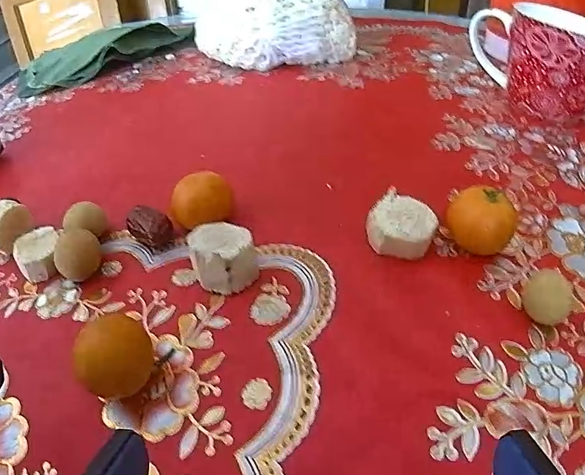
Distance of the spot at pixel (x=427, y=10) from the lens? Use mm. 938 mm
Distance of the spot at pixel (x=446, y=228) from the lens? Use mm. 227 mm
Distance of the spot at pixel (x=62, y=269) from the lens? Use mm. 210 mm
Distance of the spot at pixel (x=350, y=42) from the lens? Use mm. 402 mm
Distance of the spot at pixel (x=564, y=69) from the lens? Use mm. 281 mm
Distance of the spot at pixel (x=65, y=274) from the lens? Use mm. 210 mm
